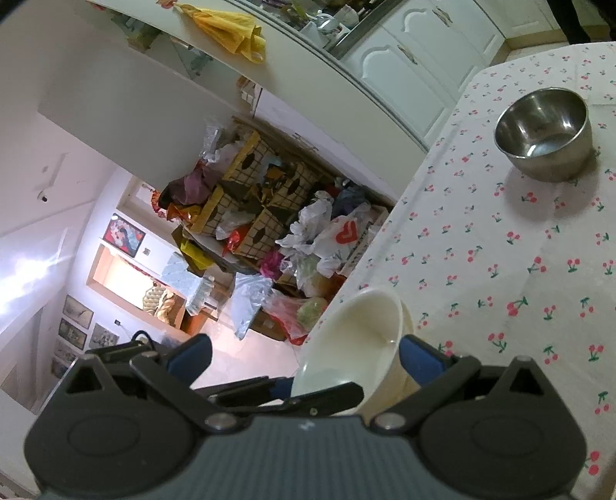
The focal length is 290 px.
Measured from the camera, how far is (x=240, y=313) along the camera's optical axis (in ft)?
4.784

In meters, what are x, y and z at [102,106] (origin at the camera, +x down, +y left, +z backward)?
(-0.885, 1.111, -1.061)

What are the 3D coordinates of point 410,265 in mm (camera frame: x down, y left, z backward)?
(-5, -100, -275)

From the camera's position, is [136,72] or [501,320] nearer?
[501,320]

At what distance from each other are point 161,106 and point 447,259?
59.19 inches

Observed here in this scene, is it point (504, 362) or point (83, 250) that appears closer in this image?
point (504, 362)

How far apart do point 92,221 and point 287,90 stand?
3318 mm

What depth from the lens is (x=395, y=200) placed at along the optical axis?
3.307 feet

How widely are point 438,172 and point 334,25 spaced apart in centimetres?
96.0

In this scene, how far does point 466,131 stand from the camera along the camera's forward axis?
29.2 cm

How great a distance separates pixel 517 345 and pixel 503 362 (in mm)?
14

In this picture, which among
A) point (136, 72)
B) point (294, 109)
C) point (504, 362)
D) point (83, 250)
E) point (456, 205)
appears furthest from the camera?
point (83, 250)

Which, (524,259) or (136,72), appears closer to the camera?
(524,259)

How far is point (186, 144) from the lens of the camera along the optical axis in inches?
49.30

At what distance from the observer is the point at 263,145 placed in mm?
1223

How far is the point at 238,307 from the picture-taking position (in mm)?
1486

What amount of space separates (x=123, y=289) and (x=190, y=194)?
284.3 cm

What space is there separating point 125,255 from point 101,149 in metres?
2.232

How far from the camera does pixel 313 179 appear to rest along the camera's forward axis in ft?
4.226

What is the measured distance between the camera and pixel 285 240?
1168 mm

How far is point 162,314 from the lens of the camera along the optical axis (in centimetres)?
329.3

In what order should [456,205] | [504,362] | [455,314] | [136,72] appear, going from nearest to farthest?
1. [504,362]
2. [455,314]
3. [456,205]
4. [136,72]

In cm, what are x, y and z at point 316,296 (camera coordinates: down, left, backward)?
(10.7, -3.2, -119.9)
